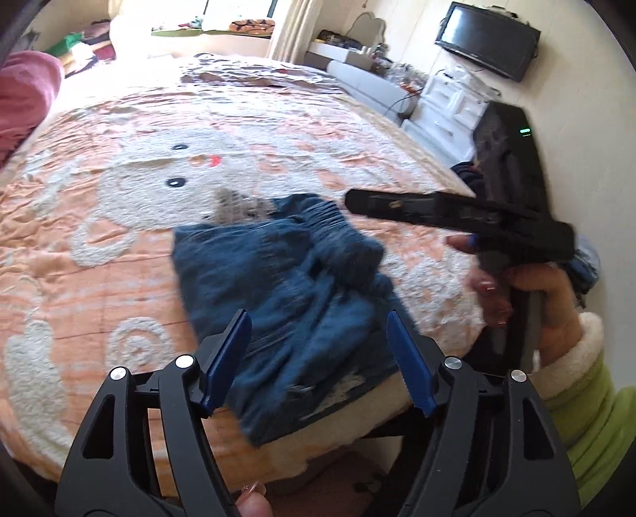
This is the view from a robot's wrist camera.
the depth at the point @ (x=445, y=103)? -> 44.1 inches
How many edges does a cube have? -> Twelve edges
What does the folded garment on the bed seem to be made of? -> It seems to be made of denim.
Tell me the distance from the viewpoint to the spot at pixel (x=245, y=302). -> 6.4 inches
How far is the spot at pixel (x=198, y=126) from the point @ (x=445, y=103)? -> 54.9 inches
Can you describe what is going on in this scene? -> A folded piece of blue clothing lies on a bed with a patterned cover in a bright bedroom. Black gripper jaws with blue pads reach in from the bottom of the view, and a hand on the right is holding another black device. Furniture and a wall-mounted screen can be seen in the background.
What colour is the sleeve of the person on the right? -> The sleeve is green, with a pale fluffy cuff.
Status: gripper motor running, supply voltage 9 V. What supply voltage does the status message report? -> The reported supply voltage is 9 V.
